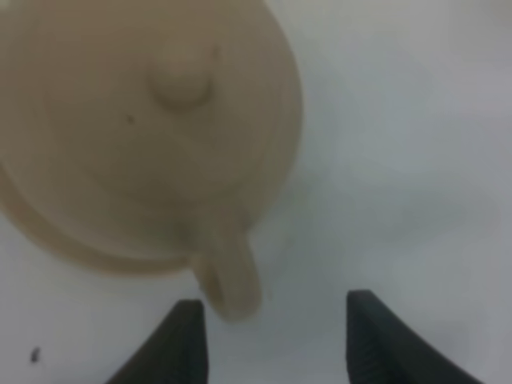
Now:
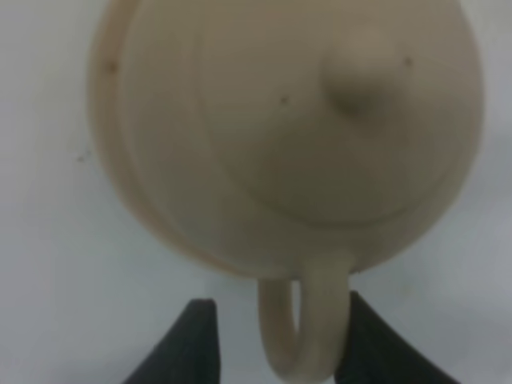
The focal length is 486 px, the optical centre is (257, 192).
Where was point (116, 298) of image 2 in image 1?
out of view
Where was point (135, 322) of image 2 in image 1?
[9, 321]
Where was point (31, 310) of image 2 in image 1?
out of view
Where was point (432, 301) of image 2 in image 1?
[297, 297]
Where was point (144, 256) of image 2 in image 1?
[19, 257]
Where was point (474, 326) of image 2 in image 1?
[336, 320]
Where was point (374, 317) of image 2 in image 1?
on the gripper
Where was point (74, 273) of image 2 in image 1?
out of view
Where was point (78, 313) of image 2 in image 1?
out of view
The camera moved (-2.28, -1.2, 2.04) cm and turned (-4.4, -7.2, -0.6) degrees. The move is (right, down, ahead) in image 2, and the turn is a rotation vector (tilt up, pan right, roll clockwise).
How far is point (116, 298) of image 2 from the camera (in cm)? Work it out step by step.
In image 1: out of view, so can't triangulate
Depth ≈ 15.2 cm
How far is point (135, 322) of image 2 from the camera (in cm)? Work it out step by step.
In image 1: (9, 321)
Lens distortion: small
Corrected for the turn = (9, 321) rotated by (4.4, 7.2, 0.6) degrees = (84, 274)
Parallax in x = 84 - 135 = -51 px
Pixels from centre = 84 - 257 = -173 px
Depth = (focal length × move right - pixels from centre × move ahead) / parallax = (486 × (-2.28) - (-173) × 2.04) / (-51) = (-1108.08 - (-352.92)) / (-51) = -755.16 / (-51) = 14.8 cm
